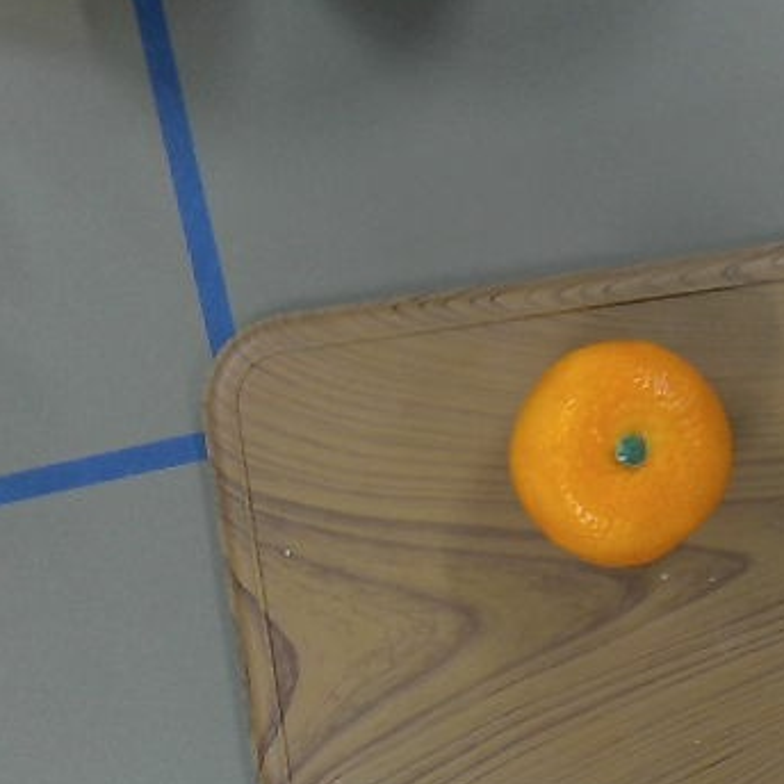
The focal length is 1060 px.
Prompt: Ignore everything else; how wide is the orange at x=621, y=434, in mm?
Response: That'd be about 68 mm.

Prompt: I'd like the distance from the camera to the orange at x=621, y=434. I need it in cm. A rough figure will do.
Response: It's 32 cm away.

